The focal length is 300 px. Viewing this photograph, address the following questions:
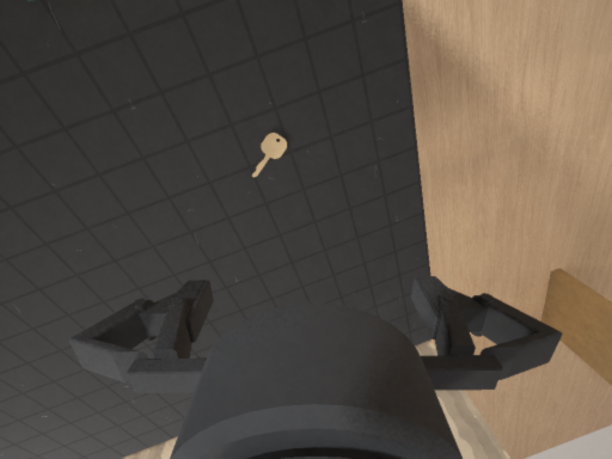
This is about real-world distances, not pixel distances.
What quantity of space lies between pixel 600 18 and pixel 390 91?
1.40 m

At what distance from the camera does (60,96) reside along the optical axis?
0.26 m

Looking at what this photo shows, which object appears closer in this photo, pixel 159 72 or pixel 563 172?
pixel 159 72

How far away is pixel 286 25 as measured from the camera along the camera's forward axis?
0.26 meters

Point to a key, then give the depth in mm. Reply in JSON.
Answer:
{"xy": [270, 150], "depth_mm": 312}

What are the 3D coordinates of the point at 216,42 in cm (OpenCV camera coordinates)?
(-7.8, -16.4, 26.0)

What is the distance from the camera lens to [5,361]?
1.261 ft

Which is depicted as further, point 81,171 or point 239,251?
point 239,251

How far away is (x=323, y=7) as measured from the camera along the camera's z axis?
0.26 metres

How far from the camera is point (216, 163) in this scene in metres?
0.31

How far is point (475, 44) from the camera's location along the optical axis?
1.04m

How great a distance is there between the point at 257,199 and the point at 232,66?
0.439 feet

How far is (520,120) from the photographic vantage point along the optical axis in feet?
4.01

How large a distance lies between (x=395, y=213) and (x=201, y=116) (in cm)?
25.5

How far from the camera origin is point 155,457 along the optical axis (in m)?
0.61

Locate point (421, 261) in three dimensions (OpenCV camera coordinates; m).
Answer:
(0.171, 0.047, 0.440)

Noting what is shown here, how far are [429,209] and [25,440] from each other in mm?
1412

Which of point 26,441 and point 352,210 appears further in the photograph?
point 26,441
